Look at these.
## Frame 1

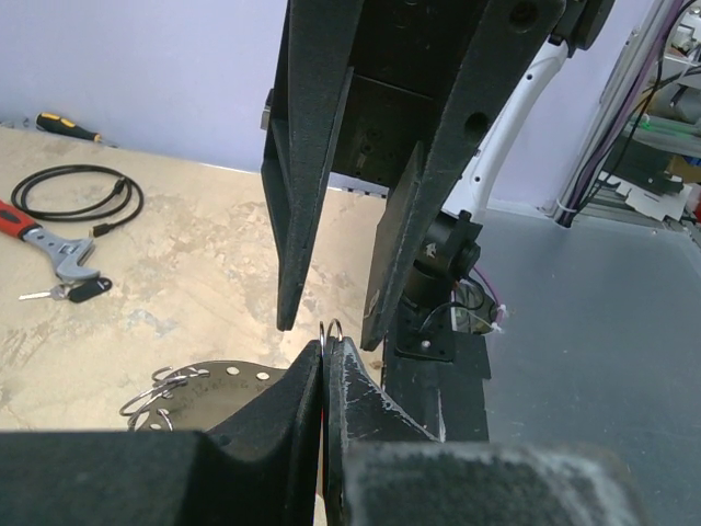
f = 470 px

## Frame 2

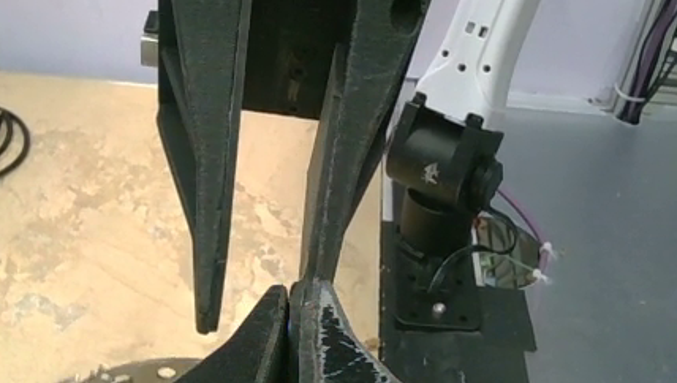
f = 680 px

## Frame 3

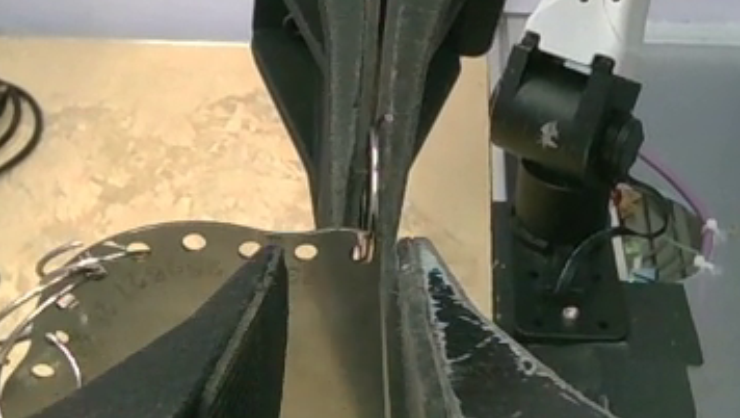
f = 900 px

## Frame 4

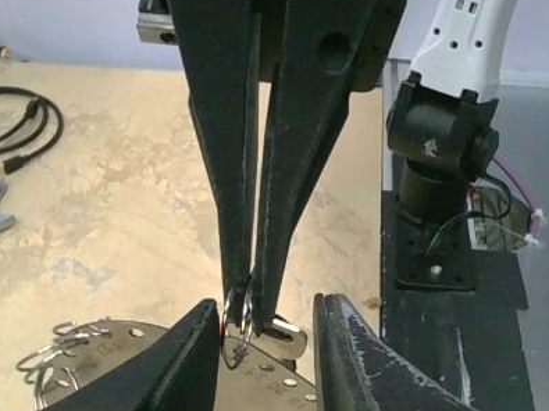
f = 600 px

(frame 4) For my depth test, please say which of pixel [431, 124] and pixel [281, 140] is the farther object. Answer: Pixel [431, 124]
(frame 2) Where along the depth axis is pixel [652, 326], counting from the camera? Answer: 565 millimeters
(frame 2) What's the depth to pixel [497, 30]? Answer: 493 millimeters
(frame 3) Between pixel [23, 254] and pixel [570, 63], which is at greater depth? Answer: Pixel [23, 254]
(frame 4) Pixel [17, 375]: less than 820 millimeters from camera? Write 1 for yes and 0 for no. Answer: 1
